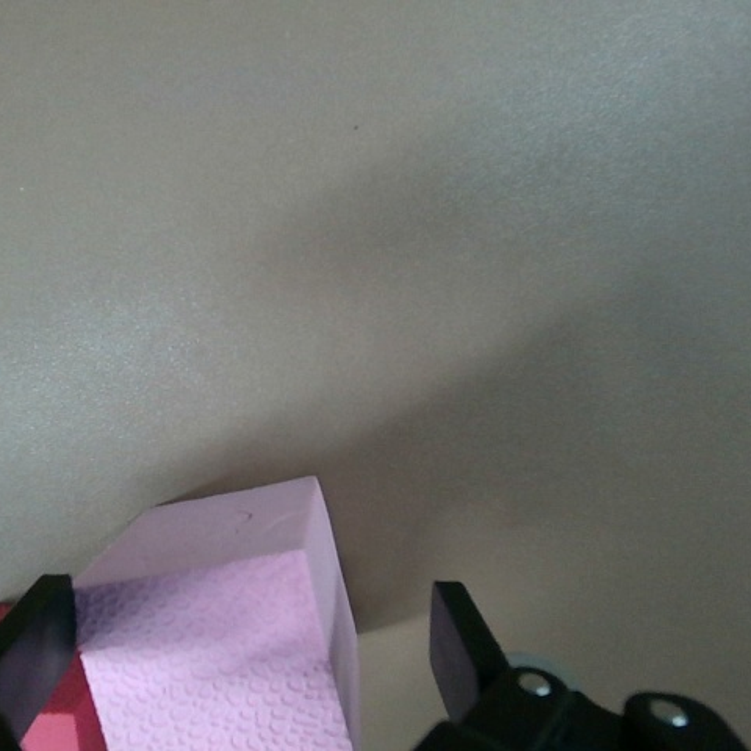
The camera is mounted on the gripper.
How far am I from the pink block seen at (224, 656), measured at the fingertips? 0.8 inches.
